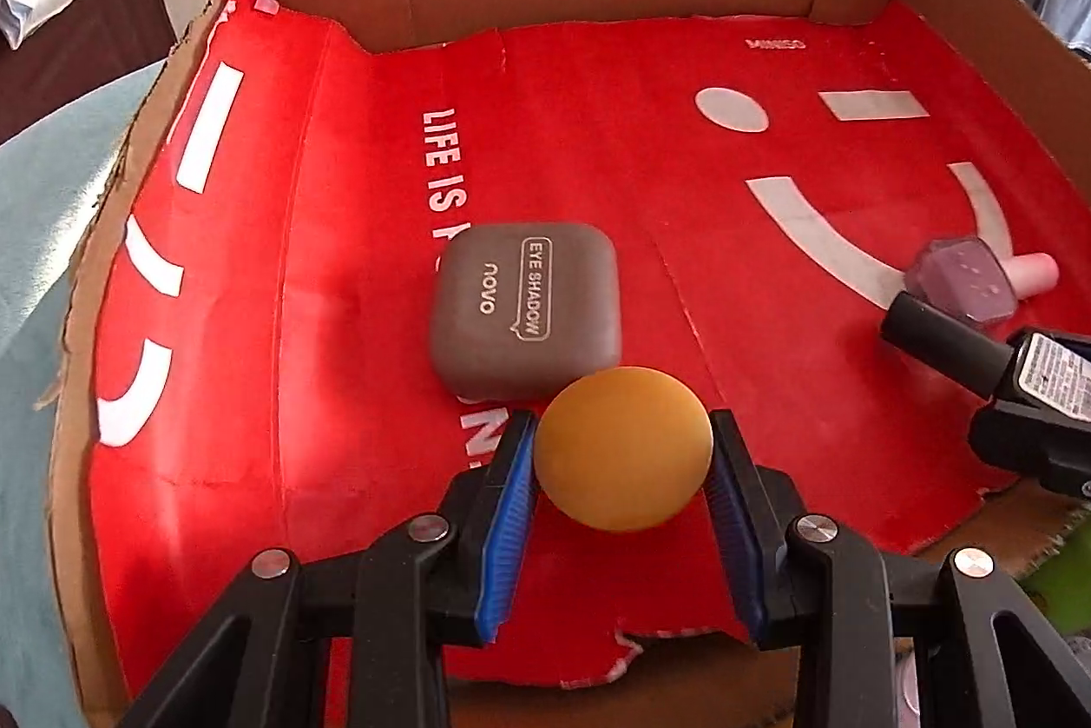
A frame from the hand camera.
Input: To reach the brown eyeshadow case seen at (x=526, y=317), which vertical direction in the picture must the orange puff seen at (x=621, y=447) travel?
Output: up
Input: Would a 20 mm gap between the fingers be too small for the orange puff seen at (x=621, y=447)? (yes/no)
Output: yes
